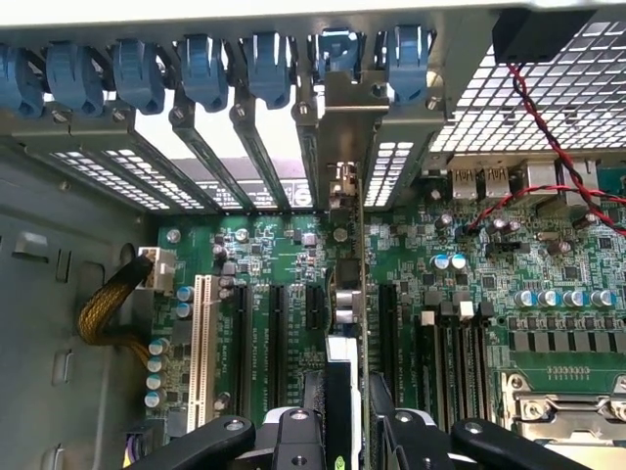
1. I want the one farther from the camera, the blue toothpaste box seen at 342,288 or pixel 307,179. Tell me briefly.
I can't tell, because I don't see any blue toothpaste box.
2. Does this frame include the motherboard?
Yes.
